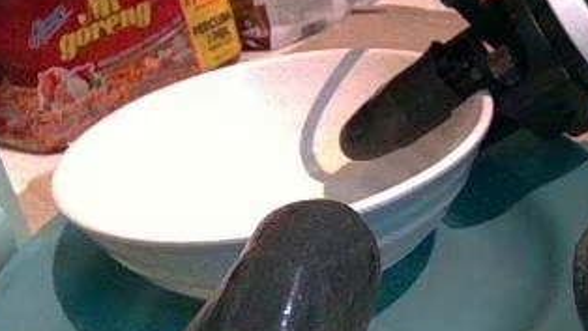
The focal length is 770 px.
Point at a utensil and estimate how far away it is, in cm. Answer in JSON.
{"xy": [171, 180], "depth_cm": 31.9}
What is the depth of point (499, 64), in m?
0.283
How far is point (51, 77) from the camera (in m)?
0.449
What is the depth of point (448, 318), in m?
0.256
